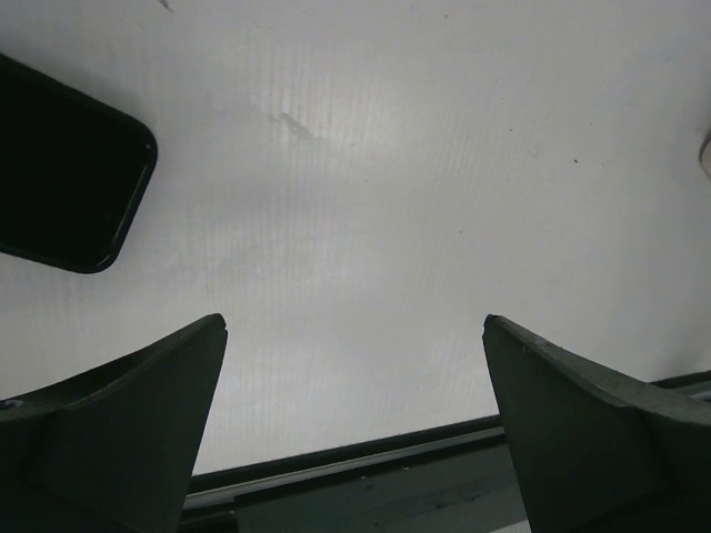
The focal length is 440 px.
**Can you tell how far pixel (219, 117) is from the camera?**
8.0 inches

**Can you tell how far pixel (378, 173) is from the camera?**
9.7 inches

**Can you tell how far pixel (356, 108) is from the camera?**
8.9 inches

**Can you tell how far pixel (309, 234) is from the camera?**
9.7 inches

**Can you tell how far pixel (417, 238) is from the camera?**
10.8 inches

**Can you tell how far pixel (47, 303) is from the camera?**
8.2 inches

